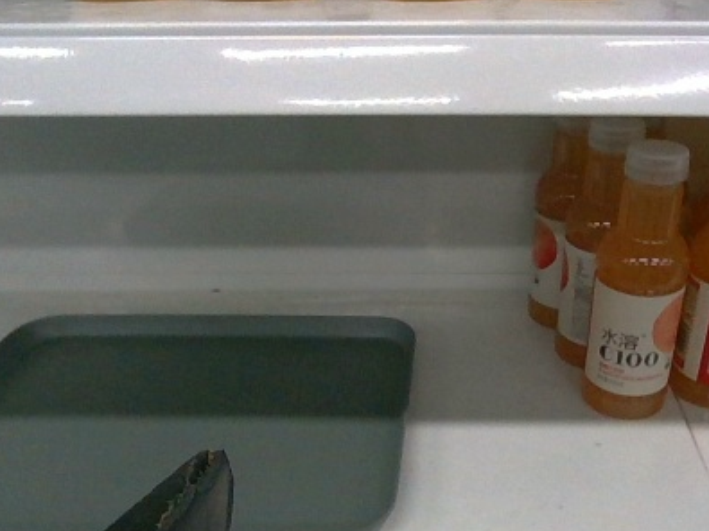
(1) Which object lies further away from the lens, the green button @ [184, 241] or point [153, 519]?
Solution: I can't tell, because I don't see any green button.
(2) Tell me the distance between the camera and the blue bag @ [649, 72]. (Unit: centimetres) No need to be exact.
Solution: The camera can't see the blue bag from here.
